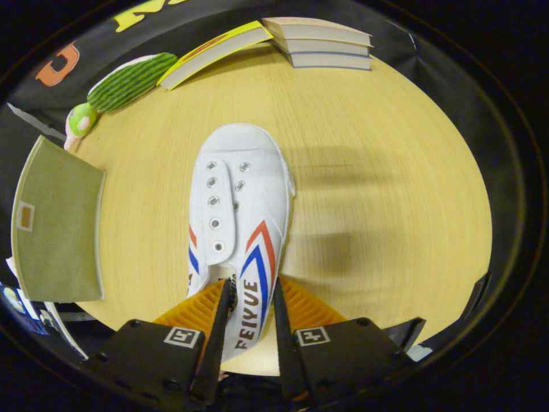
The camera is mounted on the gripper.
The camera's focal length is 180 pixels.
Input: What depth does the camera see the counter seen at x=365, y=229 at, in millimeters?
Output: 146 millimetres
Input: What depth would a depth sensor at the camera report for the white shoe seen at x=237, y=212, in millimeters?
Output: 129 millimetres
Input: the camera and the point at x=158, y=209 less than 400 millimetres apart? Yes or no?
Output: yes
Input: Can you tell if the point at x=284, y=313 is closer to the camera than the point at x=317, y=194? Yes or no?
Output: yes
